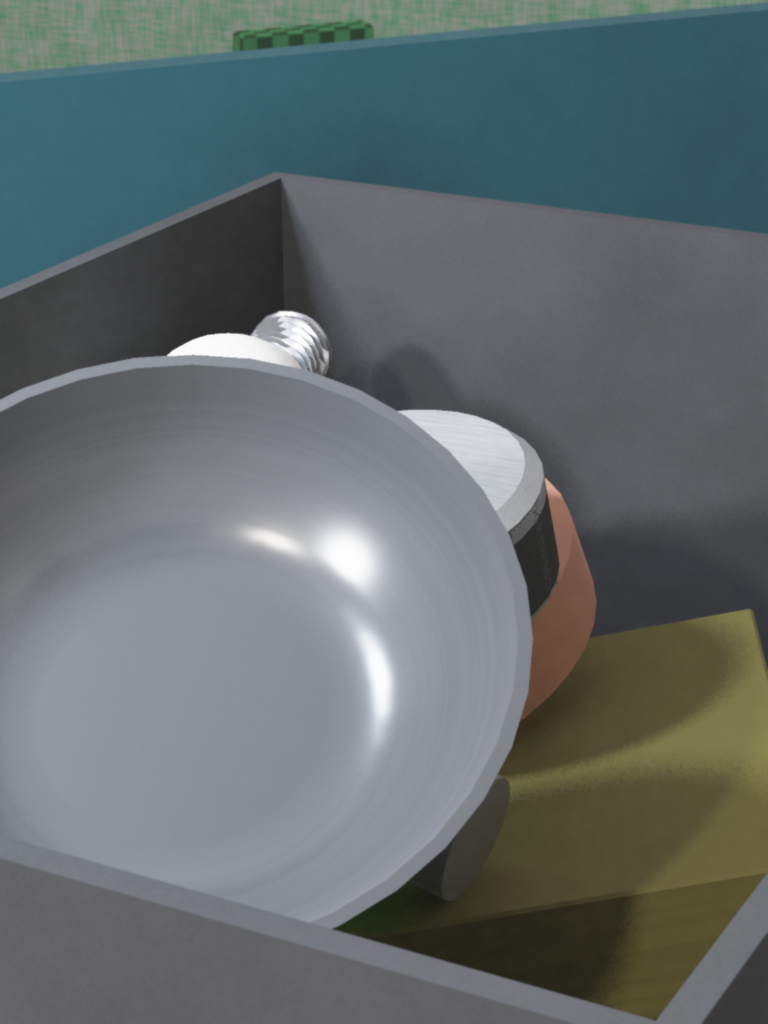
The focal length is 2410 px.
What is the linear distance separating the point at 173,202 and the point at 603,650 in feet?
1.909

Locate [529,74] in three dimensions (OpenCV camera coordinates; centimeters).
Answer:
(7.5, -22.7, 124.9)

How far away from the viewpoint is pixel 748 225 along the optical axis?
1338 millimetres

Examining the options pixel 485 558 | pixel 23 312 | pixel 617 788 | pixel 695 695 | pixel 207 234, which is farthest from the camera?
pixel 207 234

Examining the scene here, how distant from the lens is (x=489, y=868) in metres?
0.550

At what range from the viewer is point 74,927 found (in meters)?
0.373

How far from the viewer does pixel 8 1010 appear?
38.6 cm

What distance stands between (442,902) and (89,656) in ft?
0.316

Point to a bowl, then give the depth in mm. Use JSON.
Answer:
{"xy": [248, 632], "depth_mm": 529}

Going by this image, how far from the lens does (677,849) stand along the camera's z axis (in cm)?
53.9

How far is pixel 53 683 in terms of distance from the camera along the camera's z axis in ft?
1.713

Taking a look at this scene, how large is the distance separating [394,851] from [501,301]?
309 mm

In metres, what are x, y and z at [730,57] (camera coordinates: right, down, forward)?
(0.186, -0.245, 1.296)

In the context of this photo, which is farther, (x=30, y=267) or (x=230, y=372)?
(x=30, y=267)

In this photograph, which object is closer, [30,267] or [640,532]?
[640,532]

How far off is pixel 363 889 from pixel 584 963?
0.276ft

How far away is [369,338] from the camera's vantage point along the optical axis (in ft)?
2.564

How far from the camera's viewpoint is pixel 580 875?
537mm
